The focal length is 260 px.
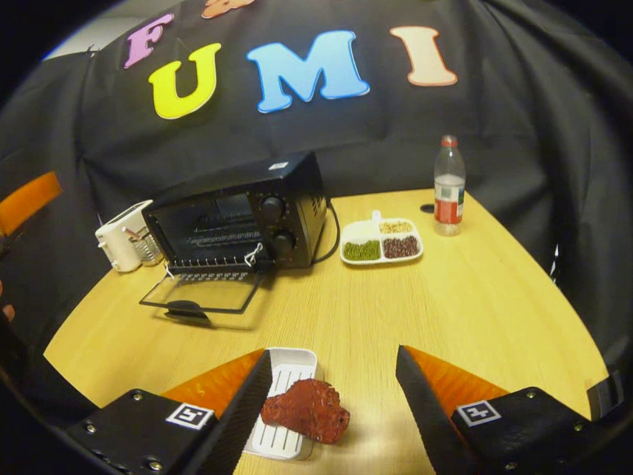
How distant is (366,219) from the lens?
592 millimetres

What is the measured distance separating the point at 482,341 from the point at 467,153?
2.260 feet

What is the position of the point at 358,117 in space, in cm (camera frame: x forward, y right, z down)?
(67.7, 12.2, -41.7)

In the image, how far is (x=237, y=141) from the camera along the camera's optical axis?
75.9cm

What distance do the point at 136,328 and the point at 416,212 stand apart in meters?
0.701

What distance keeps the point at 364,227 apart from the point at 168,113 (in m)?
0.844

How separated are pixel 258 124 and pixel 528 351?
2.954 feet

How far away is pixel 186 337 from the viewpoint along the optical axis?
34.0 centimetres

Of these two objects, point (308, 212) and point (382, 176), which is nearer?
point (308, 212)

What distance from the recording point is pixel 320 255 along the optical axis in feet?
1.604

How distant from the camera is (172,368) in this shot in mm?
281

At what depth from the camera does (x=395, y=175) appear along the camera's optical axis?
0.738 m

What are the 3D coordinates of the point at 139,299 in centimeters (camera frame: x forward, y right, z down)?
(46.9, -42.5, 15.9)

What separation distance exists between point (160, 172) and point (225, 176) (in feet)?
1.940

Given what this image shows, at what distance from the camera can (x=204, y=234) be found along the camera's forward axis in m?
0.580

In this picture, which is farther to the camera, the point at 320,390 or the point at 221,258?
the point at 221,258

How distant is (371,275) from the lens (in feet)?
1.312

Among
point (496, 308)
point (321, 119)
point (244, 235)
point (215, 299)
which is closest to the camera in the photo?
point (496, 308)

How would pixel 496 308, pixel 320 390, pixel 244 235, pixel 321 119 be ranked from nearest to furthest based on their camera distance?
pixel 320 390 < pixel 496 308 < pixel 244 235 < pixel 321 119

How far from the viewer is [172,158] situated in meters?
0.797

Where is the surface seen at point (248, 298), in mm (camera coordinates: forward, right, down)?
(342, -99, 98)

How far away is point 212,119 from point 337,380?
2.940ft

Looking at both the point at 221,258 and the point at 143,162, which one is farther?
the point at 143,162
